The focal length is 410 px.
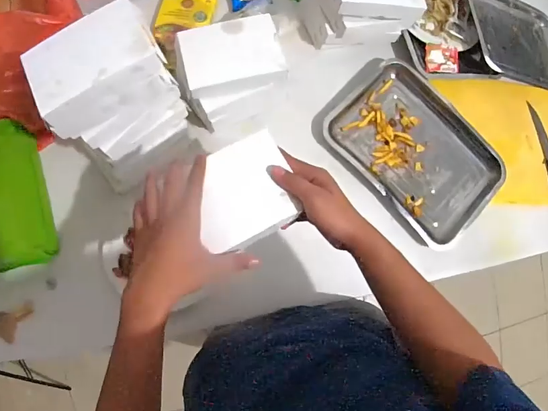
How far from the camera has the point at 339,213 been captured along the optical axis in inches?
19.83

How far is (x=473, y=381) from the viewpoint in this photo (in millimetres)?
341

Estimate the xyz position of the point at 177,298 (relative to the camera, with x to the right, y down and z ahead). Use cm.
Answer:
(-10.6, 10.1, 43.8)

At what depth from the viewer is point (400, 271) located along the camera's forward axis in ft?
1.534

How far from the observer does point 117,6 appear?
0.479 metres

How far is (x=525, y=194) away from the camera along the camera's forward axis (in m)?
0.844

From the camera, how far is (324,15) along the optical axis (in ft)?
2.490

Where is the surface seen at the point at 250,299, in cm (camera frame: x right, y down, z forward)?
(-4.2, 16.8, 72.8)

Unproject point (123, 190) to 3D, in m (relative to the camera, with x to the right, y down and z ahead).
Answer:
(-0.286, -0.035, 0.758)

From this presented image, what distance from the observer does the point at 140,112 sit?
0.611 meters

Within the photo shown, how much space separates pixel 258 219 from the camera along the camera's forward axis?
19.90 inches

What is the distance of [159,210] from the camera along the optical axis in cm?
48.1
